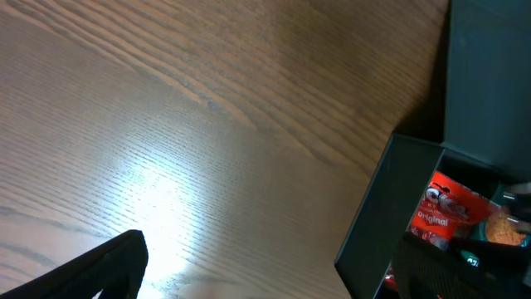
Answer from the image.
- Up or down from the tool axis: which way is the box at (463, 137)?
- Down.
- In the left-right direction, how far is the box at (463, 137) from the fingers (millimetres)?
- 180 mm to the right.
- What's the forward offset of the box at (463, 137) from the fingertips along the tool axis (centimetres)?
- 15 cm.
